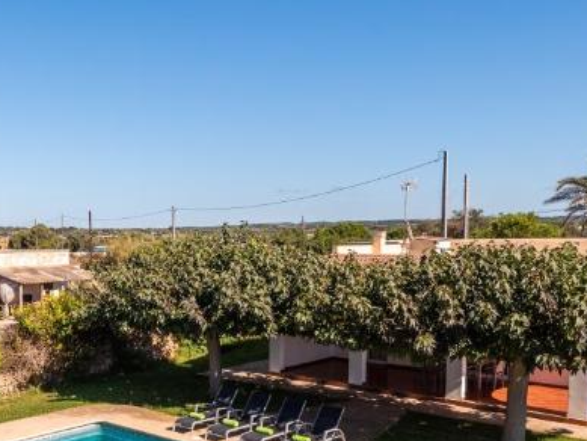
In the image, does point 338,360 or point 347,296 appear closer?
point 347,296

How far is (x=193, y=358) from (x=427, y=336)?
13.6 meters

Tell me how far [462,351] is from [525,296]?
143 centimetres

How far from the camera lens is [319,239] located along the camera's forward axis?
66910 mm

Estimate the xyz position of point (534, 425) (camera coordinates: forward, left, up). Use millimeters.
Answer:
(18109, -5405, -4850)

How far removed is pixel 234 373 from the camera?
2257 centimetres

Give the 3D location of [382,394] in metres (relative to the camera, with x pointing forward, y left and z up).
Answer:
(20.54, -2.31, -4.85)

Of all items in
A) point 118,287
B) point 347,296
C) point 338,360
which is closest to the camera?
point 347,296

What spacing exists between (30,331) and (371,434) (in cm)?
1064

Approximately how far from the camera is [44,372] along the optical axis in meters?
21.0

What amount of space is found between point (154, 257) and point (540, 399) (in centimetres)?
1070

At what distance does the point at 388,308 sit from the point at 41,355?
11475mm

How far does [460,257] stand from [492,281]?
4.00ft

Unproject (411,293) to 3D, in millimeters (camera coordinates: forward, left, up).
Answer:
(15226, -2193, -1519)

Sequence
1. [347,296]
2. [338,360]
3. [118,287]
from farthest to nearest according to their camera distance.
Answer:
[338,360], [118,287], [347,296]

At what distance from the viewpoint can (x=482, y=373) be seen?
71.5 feet

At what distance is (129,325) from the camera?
1882 centimetres

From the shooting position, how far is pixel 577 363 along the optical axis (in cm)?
1387

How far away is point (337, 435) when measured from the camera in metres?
16.3

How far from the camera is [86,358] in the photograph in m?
22.4

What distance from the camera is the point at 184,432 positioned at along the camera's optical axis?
16.5 meters
